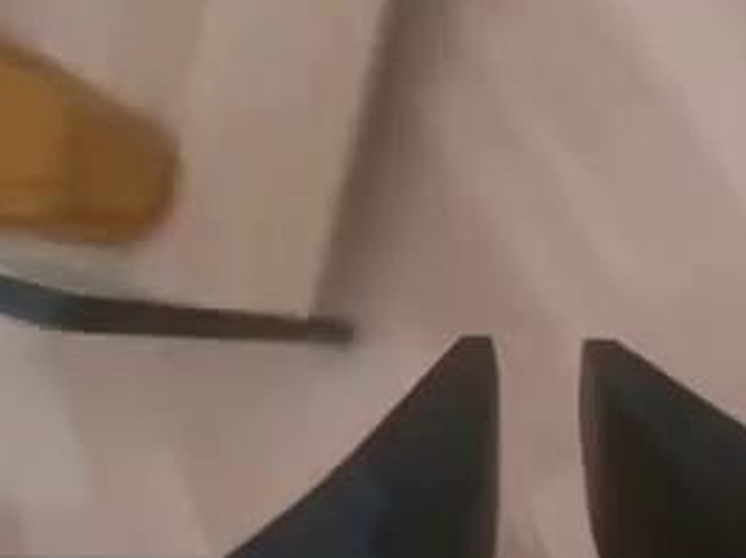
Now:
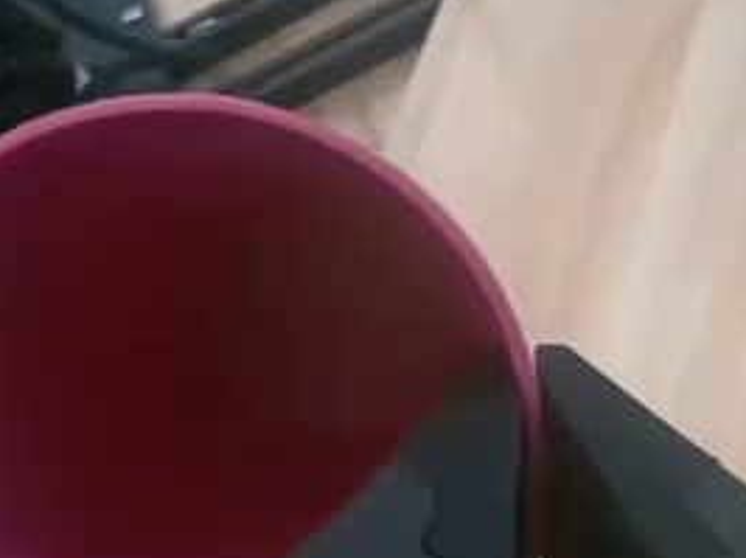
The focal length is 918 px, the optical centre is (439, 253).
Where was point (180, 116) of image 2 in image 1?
moved
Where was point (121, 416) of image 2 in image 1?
out of view
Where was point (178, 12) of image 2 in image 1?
out of view
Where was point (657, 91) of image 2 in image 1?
out of view
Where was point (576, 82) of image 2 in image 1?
out of view
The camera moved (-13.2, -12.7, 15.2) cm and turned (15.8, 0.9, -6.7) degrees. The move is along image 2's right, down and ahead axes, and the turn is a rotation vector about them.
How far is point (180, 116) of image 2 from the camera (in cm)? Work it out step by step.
Same point in image 1: it moved, so can't triangulate
Depth ≈ 10.3 cm
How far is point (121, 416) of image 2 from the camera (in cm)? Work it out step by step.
Same point in image 1: out of view, so can't triangulate
Depth ≈ 13.0 cm
